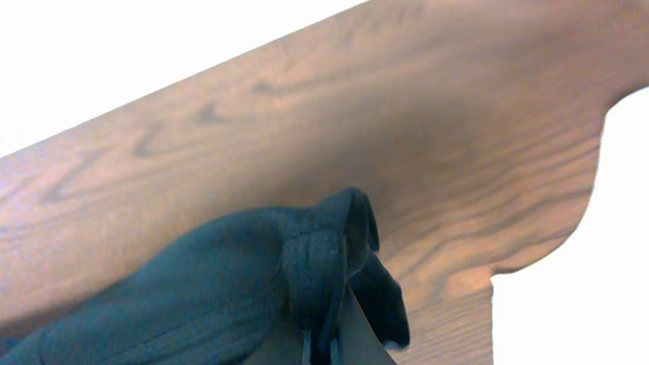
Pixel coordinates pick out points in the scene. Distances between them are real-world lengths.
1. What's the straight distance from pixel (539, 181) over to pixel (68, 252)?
Straight line: 49.1 centimeters.
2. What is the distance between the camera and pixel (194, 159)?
Depth: 37.6 centimeters.
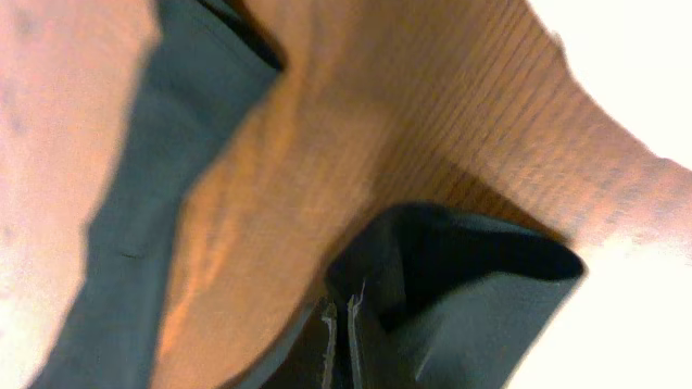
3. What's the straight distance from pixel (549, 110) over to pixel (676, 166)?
Straight line: 4.4 centimeters.
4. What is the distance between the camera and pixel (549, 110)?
Depth: 13.3 centimeters.
